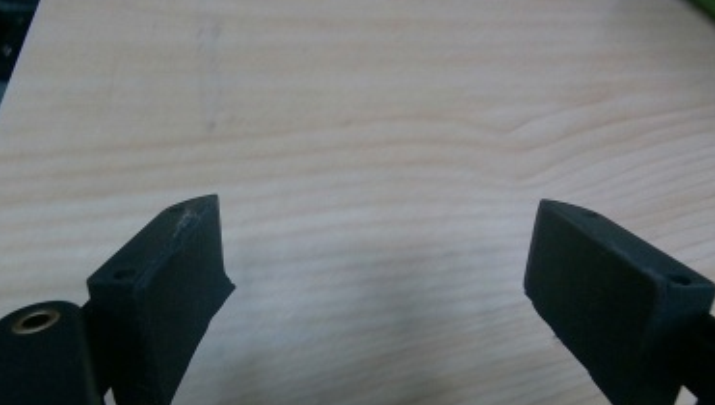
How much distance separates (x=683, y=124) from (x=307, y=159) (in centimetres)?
17.2

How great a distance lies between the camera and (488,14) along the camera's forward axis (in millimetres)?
237

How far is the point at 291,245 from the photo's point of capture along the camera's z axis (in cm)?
13.9

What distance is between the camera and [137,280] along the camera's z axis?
6.3cm

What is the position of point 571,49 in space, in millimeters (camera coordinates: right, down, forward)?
(111, -80, 225)

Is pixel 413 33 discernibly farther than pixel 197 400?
Yes

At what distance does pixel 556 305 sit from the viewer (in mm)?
90

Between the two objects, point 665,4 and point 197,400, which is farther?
point 665,4

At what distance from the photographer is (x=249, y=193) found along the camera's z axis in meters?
0.149

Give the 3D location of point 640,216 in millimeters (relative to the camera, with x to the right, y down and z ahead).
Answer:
(106, 5, 161)

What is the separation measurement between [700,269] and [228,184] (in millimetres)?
169

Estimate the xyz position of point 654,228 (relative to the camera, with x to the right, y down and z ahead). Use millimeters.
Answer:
(109, 10, 159)

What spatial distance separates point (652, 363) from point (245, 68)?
178mm

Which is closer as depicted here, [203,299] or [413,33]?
[203,299]

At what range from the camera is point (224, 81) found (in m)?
0.182

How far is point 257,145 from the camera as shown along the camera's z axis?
0.534ft

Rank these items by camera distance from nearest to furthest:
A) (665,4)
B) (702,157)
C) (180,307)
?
(180,307), (702,157), (665,4)

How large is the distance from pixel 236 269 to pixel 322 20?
14.6 centimetres

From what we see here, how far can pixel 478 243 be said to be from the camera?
147mm

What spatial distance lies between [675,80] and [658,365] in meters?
0.204

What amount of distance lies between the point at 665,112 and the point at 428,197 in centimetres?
13.1

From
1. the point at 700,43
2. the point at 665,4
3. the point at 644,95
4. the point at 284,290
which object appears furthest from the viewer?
the point at 665,4

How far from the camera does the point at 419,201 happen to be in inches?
6.10
